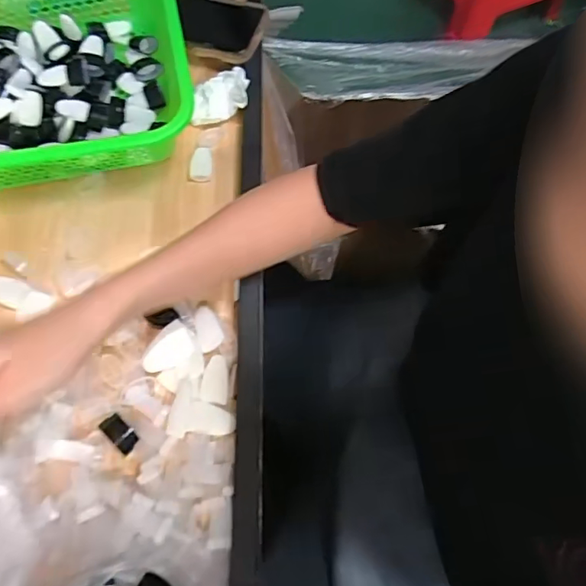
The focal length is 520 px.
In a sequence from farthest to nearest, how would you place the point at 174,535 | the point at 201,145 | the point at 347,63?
the point at 347,63 → the point at 201,145 → the point at 174,535

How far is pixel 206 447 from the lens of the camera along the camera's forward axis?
0.43 metres

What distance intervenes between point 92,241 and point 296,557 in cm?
35.1

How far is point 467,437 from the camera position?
0.46m

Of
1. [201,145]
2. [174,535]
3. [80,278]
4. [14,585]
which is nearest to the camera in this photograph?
[14,585]

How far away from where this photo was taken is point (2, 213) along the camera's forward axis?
503 millimetres

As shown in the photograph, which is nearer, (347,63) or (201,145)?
(201,145)

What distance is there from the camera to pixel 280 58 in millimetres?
700

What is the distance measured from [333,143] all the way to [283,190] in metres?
0.38

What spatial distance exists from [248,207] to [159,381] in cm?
16.8

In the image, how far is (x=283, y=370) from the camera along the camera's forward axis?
0.59 meters

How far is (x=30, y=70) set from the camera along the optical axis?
1.712 ft

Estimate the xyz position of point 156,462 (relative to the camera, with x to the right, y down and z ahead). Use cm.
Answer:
(-11.0, 13.3, 42.6)

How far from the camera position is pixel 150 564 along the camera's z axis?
0.39 metres

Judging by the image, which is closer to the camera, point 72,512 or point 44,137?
point 72,512

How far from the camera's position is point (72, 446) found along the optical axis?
0.42 m

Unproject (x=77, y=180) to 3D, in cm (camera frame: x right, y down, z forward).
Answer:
(-22.4, -11.7, 51.8)

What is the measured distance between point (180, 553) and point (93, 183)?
0.35 meters

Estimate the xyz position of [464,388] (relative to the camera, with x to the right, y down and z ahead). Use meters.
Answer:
(0.147, 0.080, 0.464)

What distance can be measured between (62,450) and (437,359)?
332 millimetres

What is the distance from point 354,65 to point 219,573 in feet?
2.09

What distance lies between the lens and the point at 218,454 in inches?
16.87

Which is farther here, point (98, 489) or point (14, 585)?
point (98, 489)
